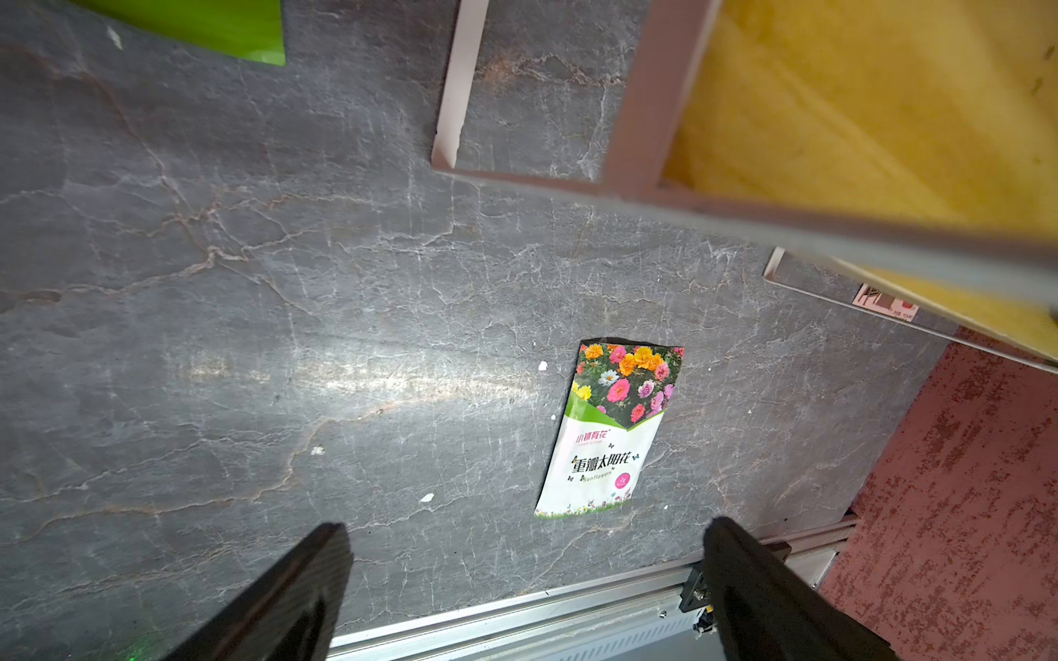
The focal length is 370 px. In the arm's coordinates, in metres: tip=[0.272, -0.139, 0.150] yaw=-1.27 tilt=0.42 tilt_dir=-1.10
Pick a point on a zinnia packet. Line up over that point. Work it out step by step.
Zinnia packet: pixel (626, 375)
Spot straight below the gripper: (426, 330)
Offset right in the picture ≈ 0.140 m
Offset up in the picture ≈ -0.057 m
Picture right, in the arm's axes = (cos(yaw), sin(yaw)) = (cos(-1.27), sin(-1.27)) = (0.296, -0.955)
Picture up, in the arm's axes = (-sin(yaw), cos(yaw)) = (0.955, 0.296)
Move = offset right × picture right + offset up × picture up = 0.140 × (0.296, -0.955) + (-0.057) × (0.955, 0.296) = (-0.013, -0.151) m
Target = tip + move = (0.272, -0.139) + (-0.013, -0.151) = (0.259, -0.290) m
Distance to move = √((-0.013)² + (-0.151)²) = 0.152 m
Lined up already (within 0.02 m)? 0.152 ≥ 0.02, so no
